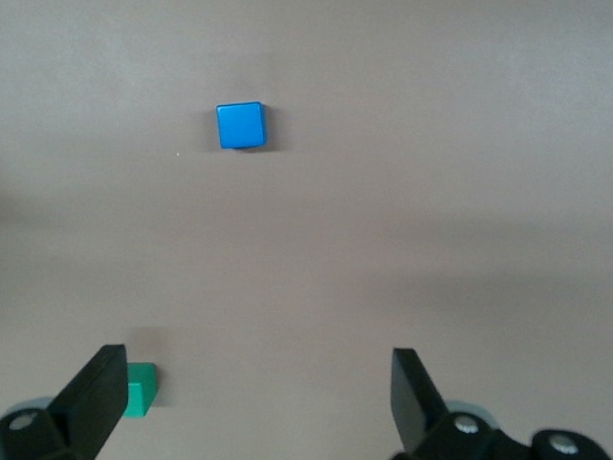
Which side of the blue cube @ column 241, row 124 would I tap, right or left as seen in the image, to move it farther from the green cube @ column 142, row 389?
Answer:
left
If this photo were mirrored horizontally, would the blue cube @ column 241, row 124 appear to the left or right of the green cube @ column 142, row 389?
Answer:
left
